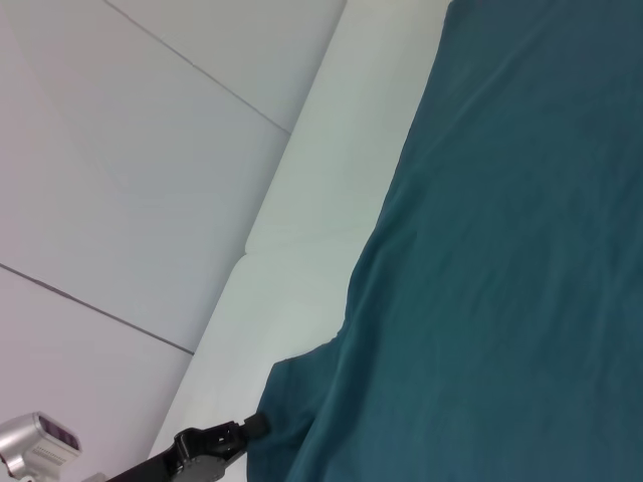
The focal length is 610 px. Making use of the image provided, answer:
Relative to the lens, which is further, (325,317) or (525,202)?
(325,317)

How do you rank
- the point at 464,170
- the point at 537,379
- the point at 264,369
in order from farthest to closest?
the point at 264,369
the point at 464,170
the point at 537,379

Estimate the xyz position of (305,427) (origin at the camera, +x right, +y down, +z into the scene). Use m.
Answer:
(-0.019, 0.160, 0.531)

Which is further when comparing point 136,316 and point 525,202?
point 136,316

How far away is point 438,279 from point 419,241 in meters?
0.057

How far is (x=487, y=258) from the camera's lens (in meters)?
0.466

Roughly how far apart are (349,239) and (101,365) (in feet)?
1.259

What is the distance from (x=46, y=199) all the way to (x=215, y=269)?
0.802 ft

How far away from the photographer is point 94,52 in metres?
0.819

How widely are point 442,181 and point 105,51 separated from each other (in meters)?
0.522

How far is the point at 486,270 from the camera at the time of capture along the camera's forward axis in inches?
18.14

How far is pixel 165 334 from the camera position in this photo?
85.0 cm

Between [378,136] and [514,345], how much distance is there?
1.244ft

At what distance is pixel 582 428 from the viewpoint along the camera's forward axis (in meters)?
0.340

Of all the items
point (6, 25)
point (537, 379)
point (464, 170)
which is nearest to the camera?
point (537, 379)

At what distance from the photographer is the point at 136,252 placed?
0.832 metres

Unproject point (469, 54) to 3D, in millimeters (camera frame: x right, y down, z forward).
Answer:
(149, -198, 643)

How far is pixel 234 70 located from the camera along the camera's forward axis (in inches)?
37.01

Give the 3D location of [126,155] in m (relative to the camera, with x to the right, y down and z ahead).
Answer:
(-0.274, -0.120, 0.833)

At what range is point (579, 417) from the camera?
0.345 meters

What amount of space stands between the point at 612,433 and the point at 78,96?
2.410 ft

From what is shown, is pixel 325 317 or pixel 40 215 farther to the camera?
pixel 40 215

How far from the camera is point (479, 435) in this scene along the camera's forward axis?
0.393 m
